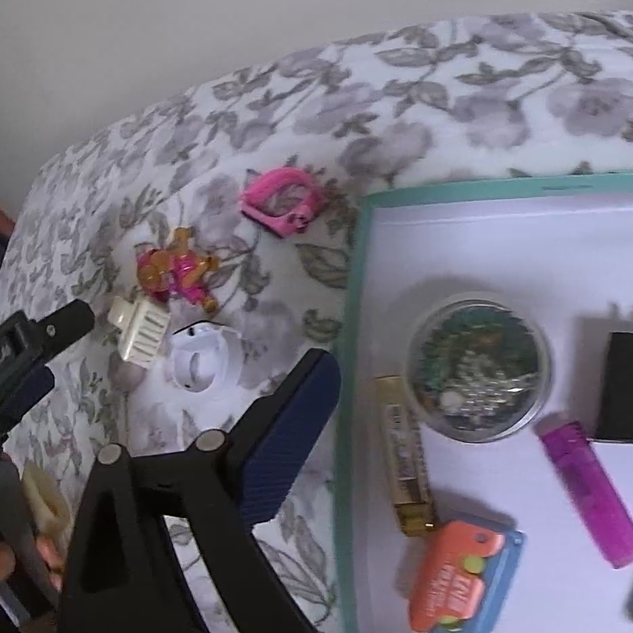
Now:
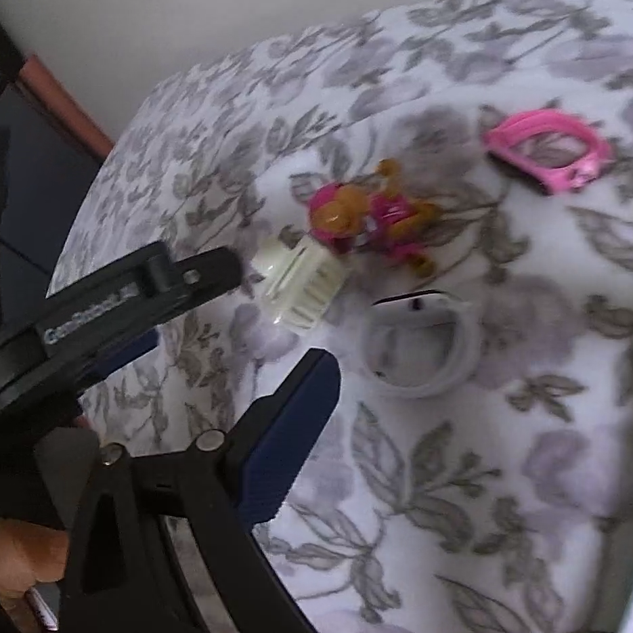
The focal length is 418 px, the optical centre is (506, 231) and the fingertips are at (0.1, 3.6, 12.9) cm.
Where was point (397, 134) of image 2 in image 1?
[196, 202]
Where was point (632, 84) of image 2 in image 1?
[354, 128]
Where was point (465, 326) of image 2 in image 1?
[224, 345]
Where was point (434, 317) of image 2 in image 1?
[208, 341]
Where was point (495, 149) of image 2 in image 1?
[243, 208]
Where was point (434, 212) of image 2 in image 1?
[214, 262]
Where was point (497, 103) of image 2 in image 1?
[257, 165]
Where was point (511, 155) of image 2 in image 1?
[252, 211]
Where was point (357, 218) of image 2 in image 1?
[163, 275]
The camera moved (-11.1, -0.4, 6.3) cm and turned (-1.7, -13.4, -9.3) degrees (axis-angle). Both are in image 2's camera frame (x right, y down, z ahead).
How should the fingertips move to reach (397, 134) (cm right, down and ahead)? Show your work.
In image 1: (196, 202)
Lens distortion: too large to triangulate
Depth by eye ≈ 27.6 cm
Right of the camera ≈ -7.5 cm
Down from the camera ≈ -6.7 cm
From the fingertips = (right, down, depth) − fingertips = (-7.5, -6.7, 27.6) − (0.1, 3.6, 12.9) = (-7.6, -10.3, 14.7) cm
Would the fingertips close on that exact spot? no
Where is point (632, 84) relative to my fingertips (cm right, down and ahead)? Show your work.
In image 1: (354, 128)
Lens distortion: too large to triangulate
Depth by eye ≈ 24.9 cm
Right of the camera ≈ 8.2 cm
Down from the camera ≈ -9.5 cm
From the fingertips = (right, down, depth) − fingertips = (8.2, -9.5, 24.9) − (0.1, 3.6, 12.9) = (8.1, -13.1, 12.0) cm
Would the fingertips close on that exact spot? no
